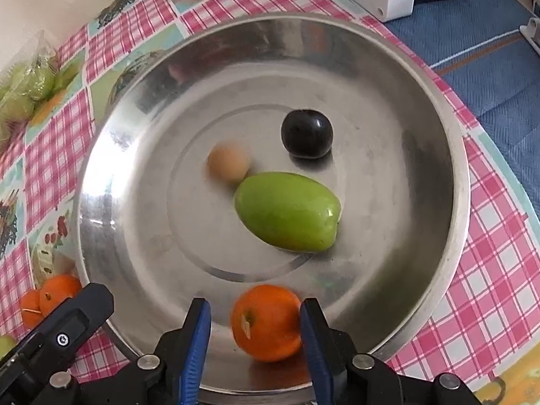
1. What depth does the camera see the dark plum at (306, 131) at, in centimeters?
approximately 14.3 cm
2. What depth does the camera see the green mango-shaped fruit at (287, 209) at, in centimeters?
approximately 12.8 cm
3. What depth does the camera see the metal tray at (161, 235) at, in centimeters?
approximately 18.3 cm
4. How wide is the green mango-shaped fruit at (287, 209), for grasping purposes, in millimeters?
approximately 34 mm
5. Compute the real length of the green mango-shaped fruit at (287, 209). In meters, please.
approximately 0.051 m
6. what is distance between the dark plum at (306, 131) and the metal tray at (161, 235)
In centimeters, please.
approximately 10.9 cm
